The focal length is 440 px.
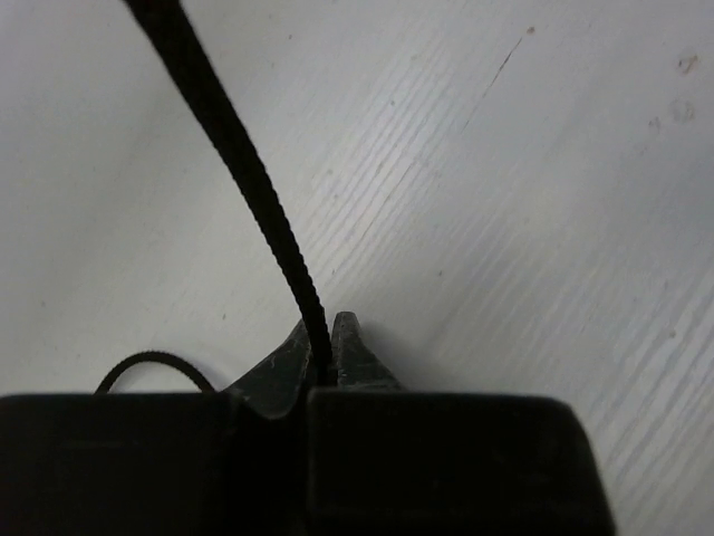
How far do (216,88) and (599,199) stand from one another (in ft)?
0.389

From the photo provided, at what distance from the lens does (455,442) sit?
32 millimetres

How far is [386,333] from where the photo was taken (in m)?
0.148

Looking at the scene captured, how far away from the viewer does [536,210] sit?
0.137m

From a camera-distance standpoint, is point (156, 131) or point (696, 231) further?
point (156, 131)

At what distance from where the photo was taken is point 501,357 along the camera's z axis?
0.435ft

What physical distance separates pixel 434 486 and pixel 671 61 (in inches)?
6.16

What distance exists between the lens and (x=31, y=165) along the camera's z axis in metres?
0.243

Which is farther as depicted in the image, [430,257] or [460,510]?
[430,257]

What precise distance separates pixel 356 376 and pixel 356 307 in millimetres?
67

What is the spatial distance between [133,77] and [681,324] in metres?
0.255

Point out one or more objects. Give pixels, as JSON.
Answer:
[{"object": "cable", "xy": [240, 168]}]

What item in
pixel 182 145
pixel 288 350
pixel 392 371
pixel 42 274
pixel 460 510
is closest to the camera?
pixel 460 510

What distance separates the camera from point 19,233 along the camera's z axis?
23.5 cm

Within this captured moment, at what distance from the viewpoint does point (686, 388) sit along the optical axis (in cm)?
11.4

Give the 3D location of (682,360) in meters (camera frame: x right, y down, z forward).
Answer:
(0.089, 0.023, 0.116)

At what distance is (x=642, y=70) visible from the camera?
0.133m

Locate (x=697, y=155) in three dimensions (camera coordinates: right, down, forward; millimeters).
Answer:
(99, -33, 123)
